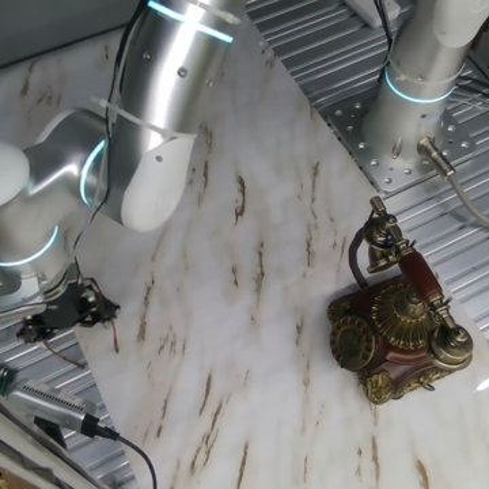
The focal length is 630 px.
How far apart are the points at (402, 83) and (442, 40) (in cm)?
12.0
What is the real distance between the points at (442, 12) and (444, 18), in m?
0.012
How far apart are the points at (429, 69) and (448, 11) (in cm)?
13.2
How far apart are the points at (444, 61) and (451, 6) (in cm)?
12.7
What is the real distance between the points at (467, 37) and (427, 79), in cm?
9.3
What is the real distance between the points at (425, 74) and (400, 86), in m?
0.059
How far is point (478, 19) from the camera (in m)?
0.942
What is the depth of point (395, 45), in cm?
104.1
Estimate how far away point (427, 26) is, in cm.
95.3
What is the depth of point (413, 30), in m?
0.983
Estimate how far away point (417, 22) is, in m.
0.968
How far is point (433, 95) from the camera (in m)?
1.075
